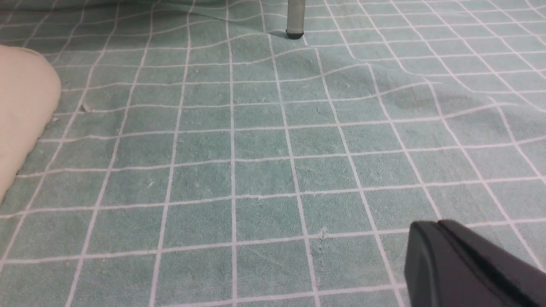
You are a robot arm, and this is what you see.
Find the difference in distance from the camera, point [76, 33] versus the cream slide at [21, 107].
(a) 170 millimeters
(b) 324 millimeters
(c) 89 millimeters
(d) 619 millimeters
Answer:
a
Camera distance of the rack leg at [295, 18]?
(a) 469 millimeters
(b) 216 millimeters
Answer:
a
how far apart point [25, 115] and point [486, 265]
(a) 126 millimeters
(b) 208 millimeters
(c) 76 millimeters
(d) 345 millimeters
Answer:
d
